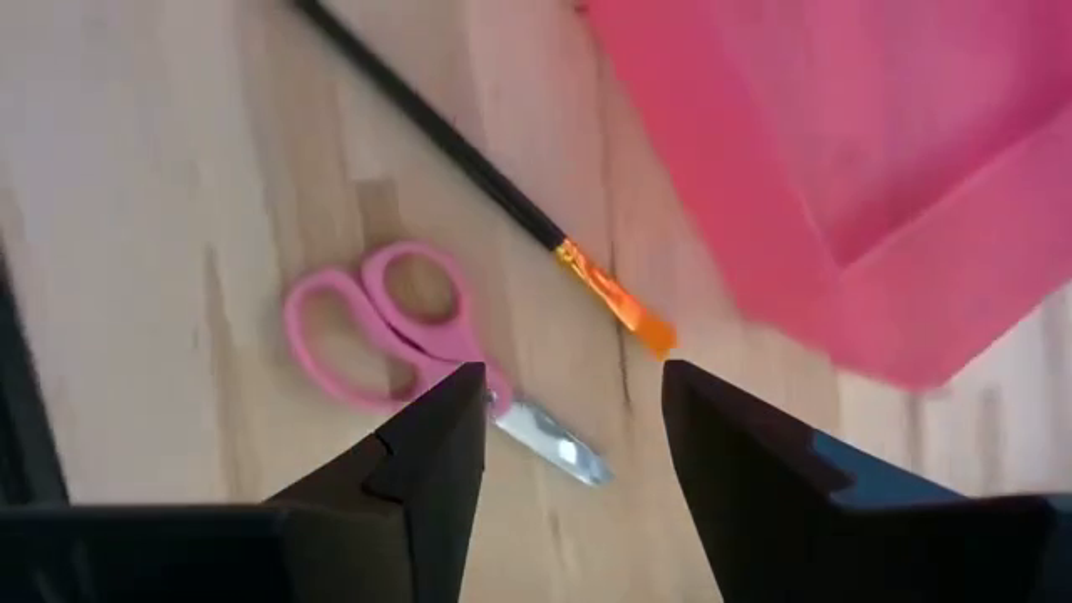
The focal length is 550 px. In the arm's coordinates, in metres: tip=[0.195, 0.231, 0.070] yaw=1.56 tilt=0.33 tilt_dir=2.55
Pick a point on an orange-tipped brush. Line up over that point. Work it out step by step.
Orange-tipped brush: at (505, 186)
Spot straight below the gripper: (519, 331)
Offset right in the image ≈ -0.006 m
Offset up in the image ≈ 0.049 m
Image right, in the arm's axes = (cos(yaw), sin(yaw)) = (cos(1.56), sin(1.56)) = (0.011, 1.000)
Image up, in the arm's axes = (-sin(yaw), cos(yaw)) = (-1.000, 0.011)
Move = offset right × image right + offset up × image up = -0.006 × (0.011, 1.000) + 0.049 × (-1.000, 0.011) = (-0.049, -0.005) m
Target = tip + move = (0.195, 0.231) + (-0.049, -0.005) = (0.146, 0.226) m
Length of the move = √((-0.049)² + (-0.005)²) = 0.049 m
Lined up before the move (within 0.02 m)? 0.049 ≥ 0.02, so no
